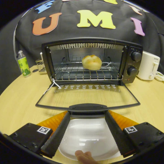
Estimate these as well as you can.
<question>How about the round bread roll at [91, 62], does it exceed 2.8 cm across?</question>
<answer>Yes</answer>
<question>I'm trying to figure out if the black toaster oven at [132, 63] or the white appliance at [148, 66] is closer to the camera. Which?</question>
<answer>The nearer one is the black toaster oven.</answer>
